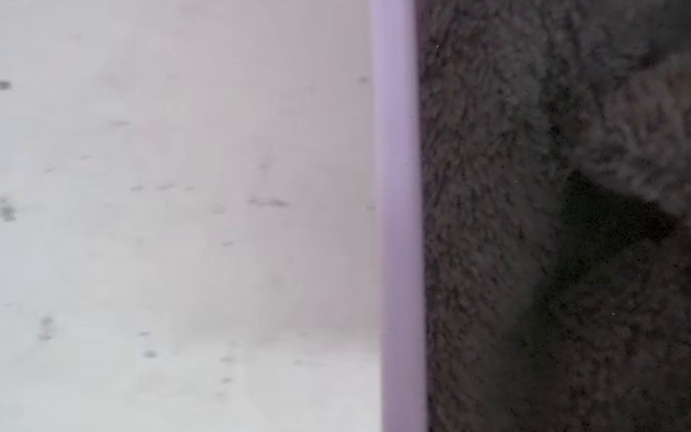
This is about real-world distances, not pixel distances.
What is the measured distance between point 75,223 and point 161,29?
0.175ft

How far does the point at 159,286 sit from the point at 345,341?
51 millimetres

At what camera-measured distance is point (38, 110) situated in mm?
167

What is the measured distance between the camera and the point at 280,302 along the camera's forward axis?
0.532ft

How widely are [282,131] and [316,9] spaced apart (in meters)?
0.03

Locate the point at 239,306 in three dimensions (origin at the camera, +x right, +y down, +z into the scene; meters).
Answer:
(-0.027, 0.023, 0.163)

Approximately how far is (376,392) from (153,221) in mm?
74

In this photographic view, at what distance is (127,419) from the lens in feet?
0.53

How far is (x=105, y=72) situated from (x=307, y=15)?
0.184 ft

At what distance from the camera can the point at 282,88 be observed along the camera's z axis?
0.17 meters

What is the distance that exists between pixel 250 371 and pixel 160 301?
0.03 meters

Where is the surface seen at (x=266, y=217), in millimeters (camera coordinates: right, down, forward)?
(-20, 1, 164)

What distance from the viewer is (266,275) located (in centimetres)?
16.3

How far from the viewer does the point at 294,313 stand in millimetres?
162

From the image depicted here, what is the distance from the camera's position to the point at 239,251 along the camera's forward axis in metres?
0.16

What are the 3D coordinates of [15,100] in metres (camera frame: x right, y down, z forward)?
(-0.086, -0.028, 0.167)

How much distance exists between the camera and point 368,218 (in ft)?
0.53

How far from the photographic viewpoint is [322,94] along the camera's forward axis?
0.541 feet
